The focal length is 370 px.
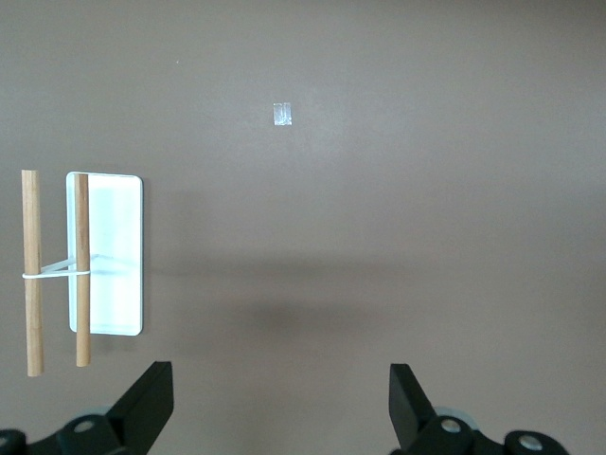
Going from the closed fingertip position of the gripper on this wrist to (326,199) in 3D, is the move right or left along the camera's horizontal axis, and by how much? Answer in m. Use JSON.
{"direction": "right", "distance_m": 0.040}

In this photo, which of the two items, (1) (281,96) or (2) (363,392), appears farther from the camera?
(2) (363,392)

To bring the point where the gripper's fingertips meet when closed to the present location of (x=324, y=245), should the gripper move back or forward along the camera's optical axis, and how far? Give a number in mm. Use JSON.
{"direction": "forward", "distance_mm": 379}

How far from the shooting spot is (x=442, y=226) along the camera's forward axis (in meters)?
0.54

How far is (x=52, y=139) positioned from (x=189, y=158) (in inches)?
7.84

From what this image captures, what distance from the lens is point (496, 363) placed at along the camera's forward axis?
0.57 metres

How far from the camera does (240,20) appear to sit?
0.50m

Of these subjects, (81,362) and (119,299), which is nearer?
(81,362)

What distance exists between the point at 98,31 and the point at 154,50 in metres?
0.08

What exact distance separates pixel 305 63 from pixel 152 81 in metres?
0.22

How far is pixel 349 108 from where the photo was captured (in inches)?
20.45

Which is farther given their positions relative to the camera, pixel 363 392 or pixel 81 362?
pixel 363 392

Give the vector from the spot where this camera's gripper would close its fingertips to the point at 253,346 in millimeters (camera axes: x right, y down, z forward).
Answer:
(-71, 114, 398)

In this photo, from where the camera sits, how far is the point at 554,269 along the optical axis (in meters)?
0.55

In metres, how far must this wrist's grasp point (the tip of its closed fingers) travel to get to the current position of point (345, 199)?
0.39

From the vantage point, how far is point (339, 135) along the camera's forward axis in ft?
1.72

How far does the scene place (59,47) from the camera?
50.8 centimetres

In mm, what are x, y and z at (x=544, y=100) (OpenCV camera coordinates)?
(341, -186, 519)

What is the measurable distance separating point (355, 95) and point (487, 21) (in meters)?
0.21

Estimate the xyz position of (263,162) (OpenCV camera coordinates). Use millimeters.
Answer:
(-61, -99, 528)

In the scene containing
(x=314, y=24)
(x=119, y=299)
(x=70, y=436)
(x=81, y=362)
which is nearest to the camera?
(x=70, y=436)

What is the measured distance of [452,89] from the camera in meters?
0.52

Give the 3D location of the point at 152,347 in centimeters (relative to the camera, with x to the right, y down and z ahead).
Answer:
(-23.6, 17.8, 56.2)

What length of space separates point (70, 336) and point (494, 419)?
2.220ft

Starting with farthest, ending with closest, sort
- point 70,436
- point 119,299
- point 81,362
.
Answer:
point 119,299 → point 81,362 → point 70,436

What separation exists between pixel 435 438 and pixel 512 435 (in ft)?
0.07

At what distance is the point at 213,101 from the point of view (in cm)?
51.7
